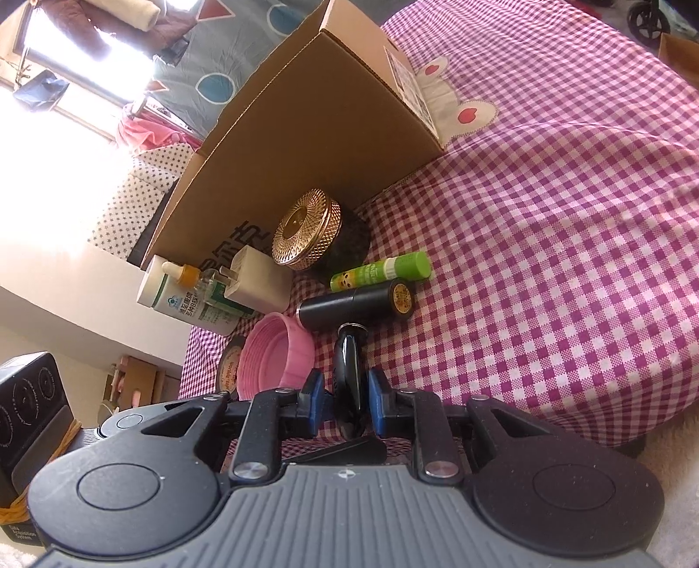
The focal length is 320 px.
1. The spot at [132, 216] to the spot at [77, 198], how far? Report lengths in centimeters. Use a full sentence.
A straight line from the spot at [132, 216] to the spot at [77, 198] would be 78 centimeters long.
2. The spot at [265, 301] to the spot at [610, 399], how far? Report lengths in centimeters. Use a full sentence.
A straight line from the spot at [265, 301] to the spot at [610, 399] would be 23 centimeters long.
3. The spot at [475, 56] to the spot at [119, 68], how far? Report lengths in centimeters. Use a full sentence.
A straight line from the spot at [475, 56] to the spot at [119, 68] would be 230 centimeters long.
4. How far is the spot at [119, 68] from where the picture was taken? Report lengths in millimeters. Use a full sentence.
In this image, the depth of the spot at [119, 68] is roughly 1310 millimeters.
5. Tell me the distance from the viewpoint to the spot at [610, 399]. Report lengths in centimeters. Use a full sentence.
From where the picture was taken, the spot at [610, 399] is about 9 centimeters away.
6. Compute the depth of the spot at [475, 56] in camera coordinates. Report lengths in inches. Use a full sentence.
From the viewpoint of this photo, the spot at [475, 56] is 8 inches away.
